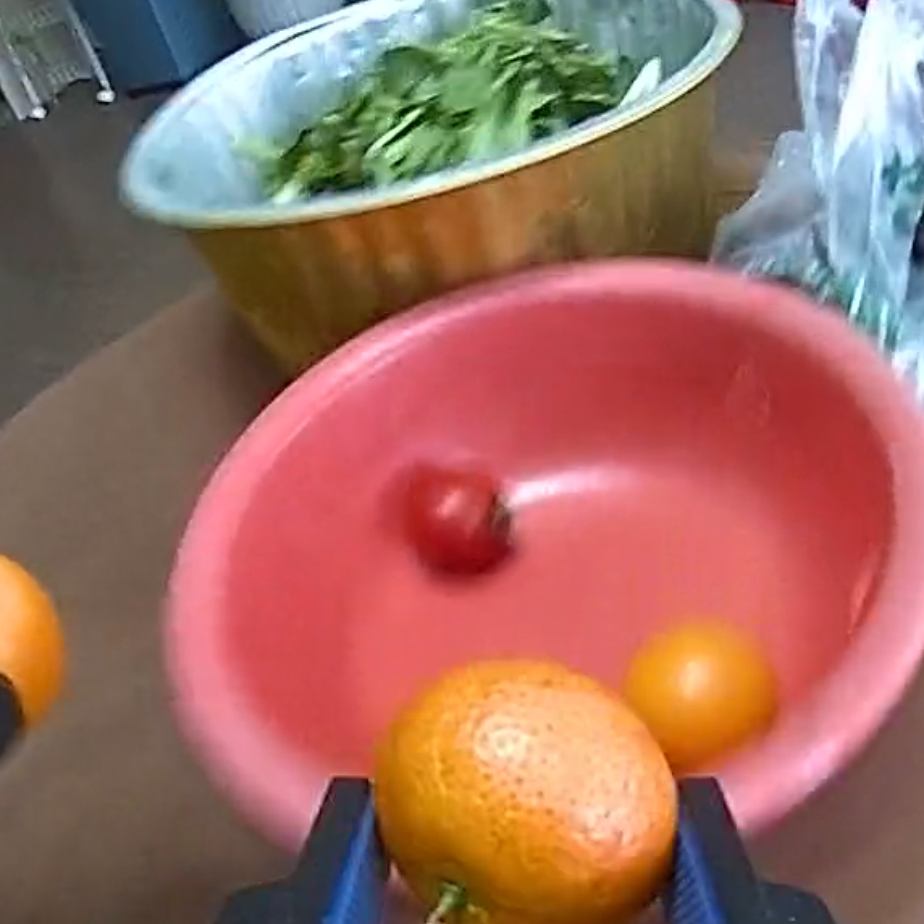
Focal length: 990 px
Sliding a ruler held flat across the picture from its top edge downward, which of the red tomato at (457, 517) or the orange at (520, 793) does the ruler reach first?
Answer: the red tomato
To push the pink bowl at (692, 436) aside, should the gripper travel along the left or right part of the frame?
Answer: right
